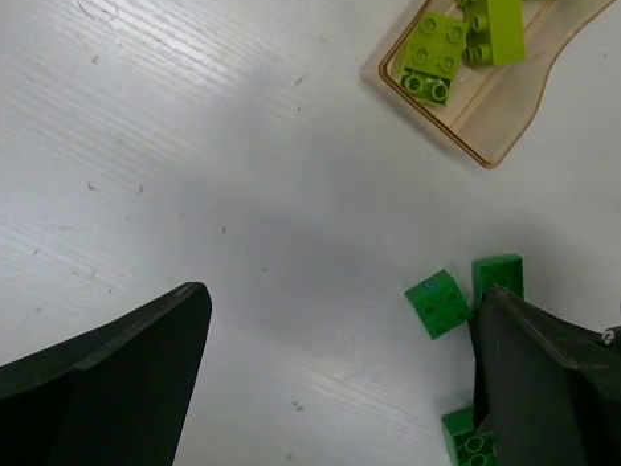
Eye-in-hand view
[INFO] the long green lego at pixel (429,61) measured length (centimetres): 4.6
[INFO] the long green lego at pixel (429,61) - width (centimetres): 3.2
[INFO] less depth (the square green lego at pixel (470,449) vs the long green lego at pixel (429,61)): long green lego
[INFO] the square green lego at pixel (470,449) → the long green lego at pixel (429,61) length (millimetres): 262
